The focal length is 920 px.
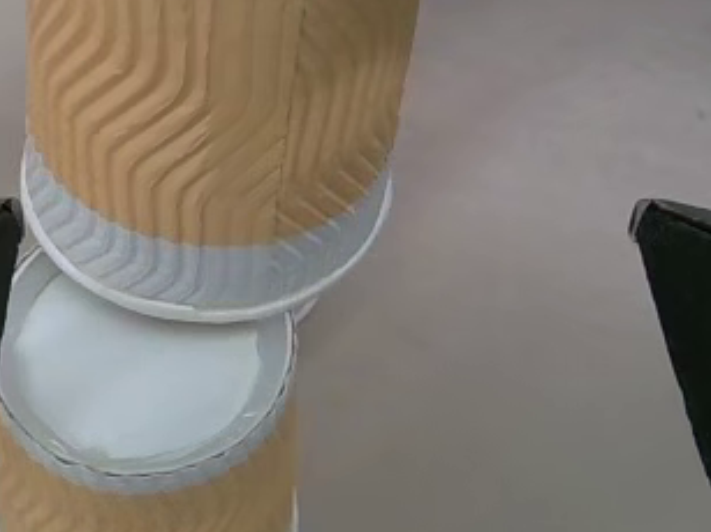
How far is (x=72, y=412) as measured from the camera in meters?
0.154

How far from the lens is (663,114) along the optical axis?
32.9cm

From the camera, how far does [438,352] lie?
0.256 meters

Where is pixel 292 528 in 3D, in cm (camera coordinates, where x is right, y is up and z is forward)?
(-1.5, -5.9, 21.2)

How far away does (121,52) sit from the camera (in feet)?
0.387

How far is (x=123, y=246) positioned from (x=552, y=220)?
179 mm

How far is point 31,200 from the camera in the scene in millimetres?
148

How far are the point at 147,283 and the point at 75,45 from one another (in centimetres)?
4.1

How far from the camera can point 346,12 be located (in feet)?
0.393

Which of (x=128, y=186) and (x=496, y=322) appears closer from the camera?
(x=128, y=186)

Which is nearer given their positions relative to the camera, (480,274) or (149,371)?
(149,371)

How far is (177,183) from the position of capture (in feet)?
0.431

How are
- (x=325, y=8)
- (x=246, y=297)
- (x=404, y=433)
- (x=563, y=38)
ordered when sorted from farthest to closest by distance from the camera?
1. (x=563, y=38)
2. (x=404, y=433)
3. (x=246, y=297)
4. (x=325, y=8)

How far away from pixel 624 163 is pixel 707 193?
0.090 feet

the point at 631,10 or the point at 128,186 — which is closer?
the point at 128,186

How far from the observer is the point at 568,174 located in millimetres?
305

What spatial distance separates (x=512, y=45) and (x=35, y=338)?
235 millimetres

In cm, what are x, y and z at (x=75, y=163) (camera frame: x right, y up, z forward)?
(-4.3, 1.6, 13.5)

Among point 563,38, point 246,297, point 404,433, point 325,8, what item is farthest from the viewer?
point 563,38

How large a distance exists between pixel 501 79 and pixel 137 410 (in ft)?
0.697

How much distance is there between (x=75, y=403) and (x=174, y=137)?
2.18 inches

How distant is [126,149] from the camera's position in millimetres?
129

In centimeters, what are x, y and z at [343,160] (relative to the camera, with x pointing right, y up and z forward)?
(-0.2, 1.6, 13.9)
